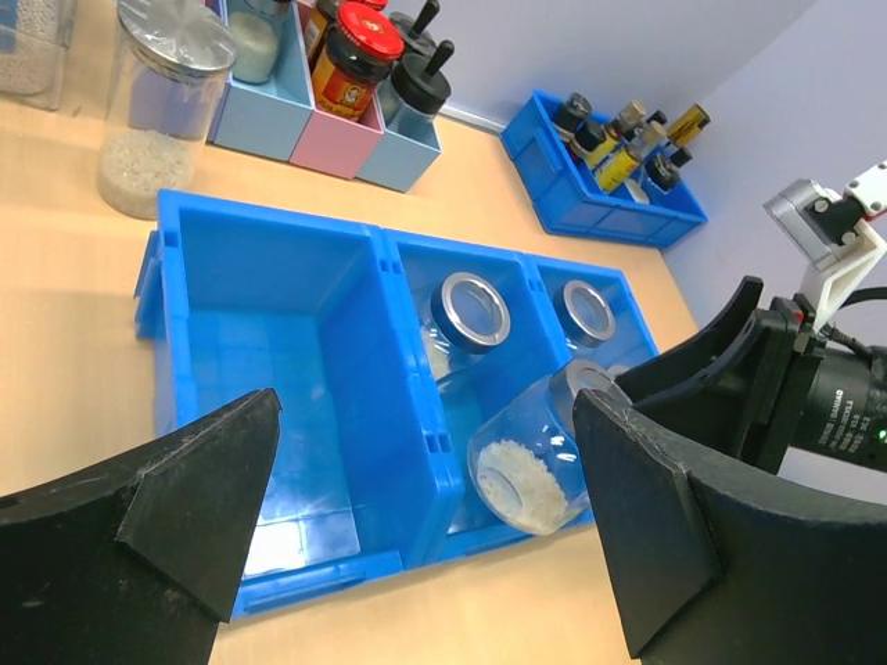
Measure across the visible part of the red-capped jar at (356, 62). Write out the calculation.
Actual size ≈ 6.1 cm
Opposite edges: (323, 48), (387, 75)
Apparent size = √((387 - 323)² + (75 - 48)²) = 69 px
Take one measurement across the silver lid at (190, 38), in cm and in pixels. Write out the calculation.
Actual size ≈ 6.4 cm
Opposite edges: (130, 38), (233, 38)
Apparent size = 233 - 130 = 103 px
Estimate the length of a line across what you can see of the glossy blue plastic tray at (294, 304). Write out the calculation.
Actual size ≈ 24.9 cm
Opposite edges: (349, 586), (411, 235)
Apparent size = √((411 - 349)² + (586 - 235)²) = 356 px
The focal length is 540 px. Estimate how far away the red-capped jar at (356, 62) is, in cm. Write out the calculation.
Distance from the camera = focal length × actual size / apparent size = 540 × 6.1 / 69 = 47.7 cm
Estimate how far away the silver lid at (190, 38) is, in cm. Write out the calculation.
Distance from the camera = focal length × actual size / apparent size = 540 × 6.4 / 103 = 33.6 cm
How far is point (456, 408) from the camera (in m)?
0.51
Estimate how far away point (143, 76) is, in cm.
32.9
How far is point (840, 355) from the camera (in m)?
0.27
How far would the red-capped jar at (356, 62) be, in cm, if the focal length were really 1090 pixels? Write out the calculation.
Distance from the camera = focal length × actual size / apparent size = 1090 × 6.1 / 69 = 96.4 cm
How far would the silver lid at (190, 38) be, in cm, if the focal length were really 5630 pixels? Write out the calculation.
Distance from the camera = focal length × actual size / apparent size = 5630 × 6.4 / 103 = 349.8 cm
